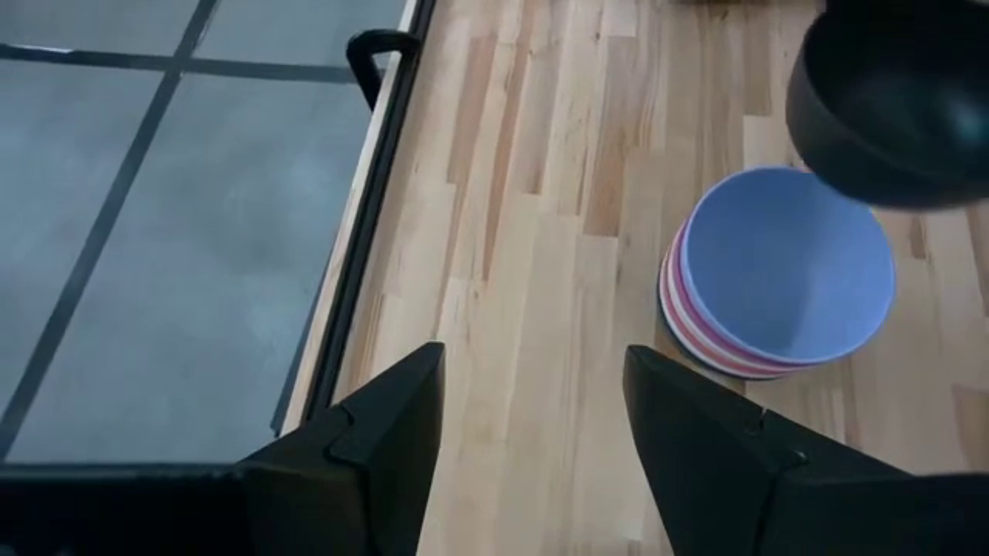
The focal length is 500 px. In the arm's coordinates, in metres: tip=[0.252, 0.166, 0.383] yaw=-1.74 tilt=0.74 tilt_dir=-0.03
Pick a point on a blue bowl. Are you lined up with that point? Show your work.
Blue bowl: at (788, 264)
Going straight down, the gripper lands at: (562, 457)
Gap right in the picture: about 0.201 m
Gap up in the picture: about 0.151 m
Picture right, in the arm's axes = (cos(yaw), sin(yaw)) = (cos(-1.74), sin(-1.74)) = (-0.168, -0.986)
Picture up, in the arm's axes = (-sin(yaw), cos(yaw)) = (0.986, -0.168)
Move = gap right * picture right + gap up * picture up = 0.201 * (-0.168, -0.986) + 0.151 * (0.986, -0.168) = (0.115, -0.224) m
Target = tip + move = (0.252, 0.166) + (0.115, -0.224) = (0.367, -0.058) m
Length of the move = sqrt(0.115^2 + (-0.224)^2) = 0.252 m
Lined up (within 0.02 m)? 0.252 >= 0.02, so no
